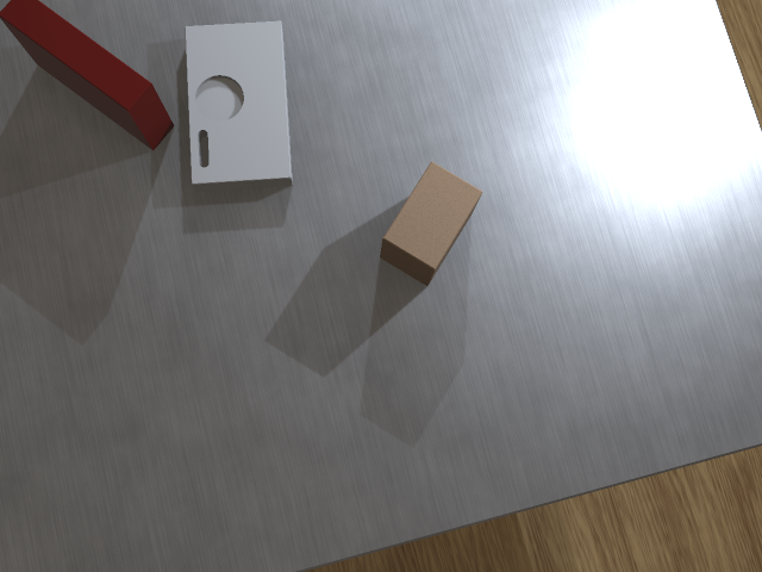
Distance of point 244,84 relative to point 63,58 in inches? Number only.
6

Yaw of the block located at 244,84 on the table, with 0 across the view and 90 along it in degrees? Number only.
85

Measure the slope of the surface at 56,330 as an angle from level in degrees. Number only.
0

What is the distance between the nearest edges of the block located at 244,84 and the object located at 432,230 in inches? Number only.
4

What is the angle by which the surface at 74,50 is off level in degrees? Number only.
0

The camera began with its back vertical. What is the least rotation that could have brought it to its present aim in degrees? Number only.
79

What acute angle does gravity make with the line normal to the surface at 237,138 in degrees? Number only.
0

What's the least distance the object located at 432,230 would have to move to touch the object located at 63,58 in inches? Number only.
8

